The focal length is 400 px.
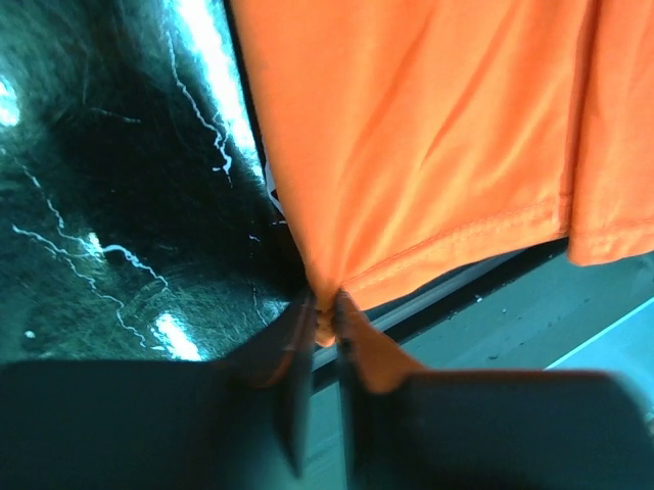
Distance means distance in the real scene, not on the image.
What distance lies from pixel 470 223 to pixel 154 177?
115 mm

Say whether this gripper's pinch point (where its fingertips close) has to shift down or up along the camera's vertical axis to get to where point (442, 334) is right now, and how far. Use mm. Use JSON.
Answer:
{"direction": "down", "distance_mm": 26}

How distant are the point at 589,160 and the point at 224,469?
18.2cm

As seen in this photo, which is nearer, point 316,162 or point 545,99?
point 316,162

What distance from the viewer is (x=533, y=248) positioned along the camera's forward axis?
0.700ft

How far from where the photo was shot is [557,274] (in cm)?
23.1

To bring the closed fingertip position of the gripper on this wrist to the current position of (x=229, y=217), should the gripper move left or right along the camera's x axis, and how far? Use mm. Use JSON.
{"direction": "left", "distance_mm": 28}

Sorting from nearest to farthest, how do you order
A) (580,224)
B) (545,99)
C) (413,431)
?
(413,431) → (545,99) → (580,224)

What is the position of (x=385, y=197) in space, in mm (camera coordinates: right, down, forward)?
(19, -17, 132)

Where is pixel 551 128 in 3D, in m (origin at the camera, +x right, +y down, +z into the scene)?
(0.086, -0.047, 0.153)

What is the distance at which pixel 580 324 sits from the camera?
0.932 ft

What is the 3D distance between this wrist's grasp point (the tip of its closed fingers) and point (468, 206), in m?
0.07

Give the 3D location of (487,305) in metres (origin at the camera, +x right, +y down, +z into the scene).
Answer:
(0.086, 0.031, 0.215)

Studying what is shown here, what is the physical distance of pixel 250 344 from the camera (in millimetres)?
93

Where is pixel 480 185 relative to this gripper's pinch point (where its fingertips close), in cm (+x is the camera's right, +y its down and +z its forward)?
(6.0, -4.4, 0.2)

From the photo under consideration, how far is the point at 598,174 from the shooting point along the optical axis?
0.17m

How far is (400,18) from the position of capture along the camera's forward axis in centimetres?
10.8

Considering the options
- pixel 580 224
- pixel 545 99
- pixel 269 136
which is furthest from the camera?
pixel 580 224

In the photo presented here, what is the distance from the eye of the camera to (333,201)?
0.12m

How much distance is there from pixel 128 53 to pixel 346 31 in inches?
2.09

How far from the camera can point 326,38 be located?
0.333ft

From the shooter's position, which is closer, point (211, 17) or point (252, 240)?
point (211, 17)

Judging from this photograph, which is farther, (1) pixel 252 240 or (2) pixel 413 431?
(1) pixel 252 240

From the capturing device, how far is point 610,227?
180mm

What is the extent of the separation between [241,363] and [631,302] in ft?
1.12

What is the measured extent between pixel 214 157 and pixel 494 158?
101mm

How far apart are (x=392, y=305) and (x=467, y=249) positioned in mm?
46
